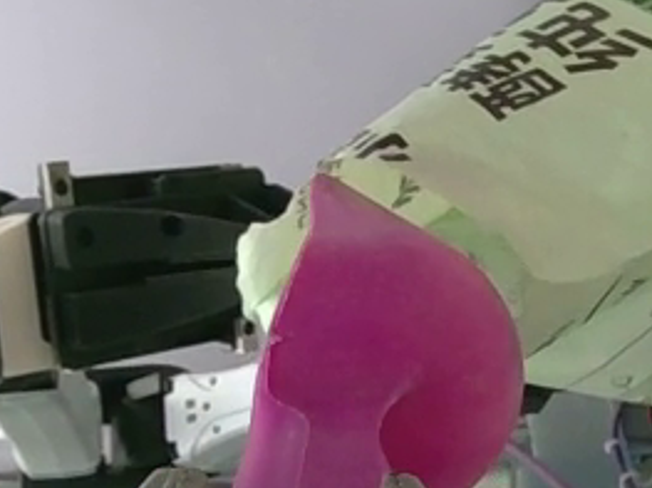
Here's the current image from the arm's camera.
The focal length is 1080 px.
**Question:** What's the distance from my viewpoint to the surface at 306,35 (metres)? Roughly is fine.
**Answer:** Approximately 0.88 m.

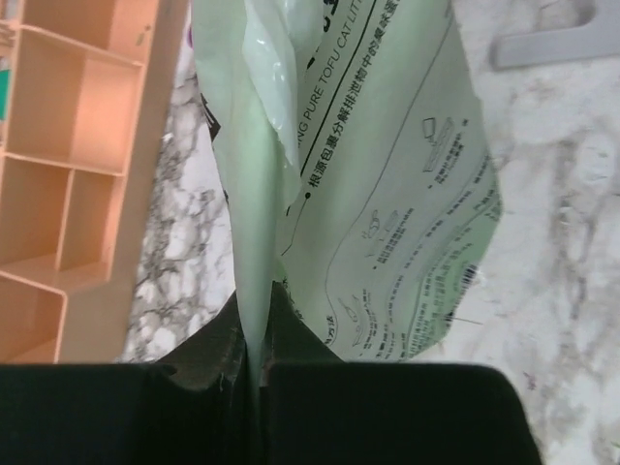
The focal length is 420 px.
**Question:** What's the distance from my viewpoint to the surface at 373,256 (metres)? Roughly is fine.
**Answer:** Approximately 0.19 m.

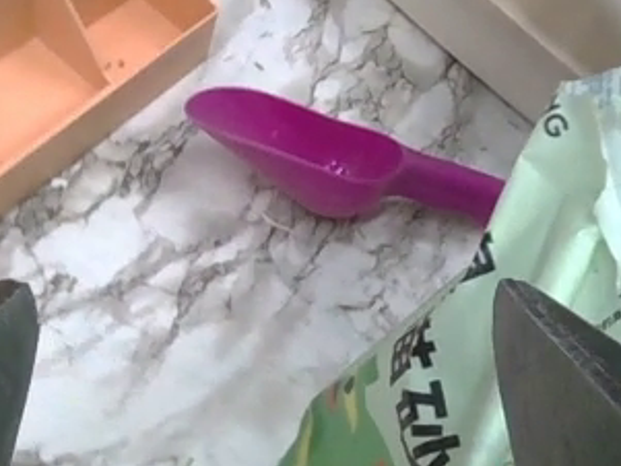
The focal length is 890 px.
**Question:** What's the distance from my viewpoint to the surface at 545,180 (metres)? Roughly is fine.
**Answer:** Approximately 0.25 m.

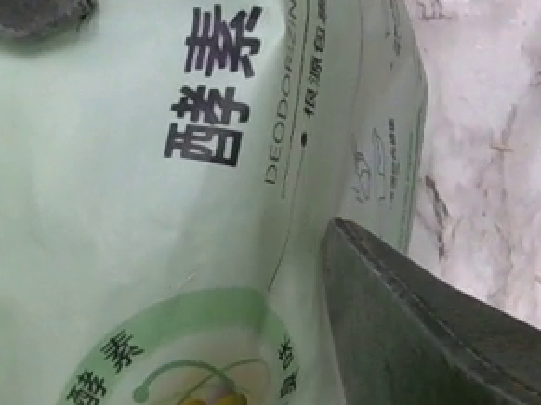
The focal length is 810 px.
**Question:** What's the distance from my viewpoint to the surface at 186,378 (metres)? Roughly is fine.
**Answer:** Approximately 0.12 m.

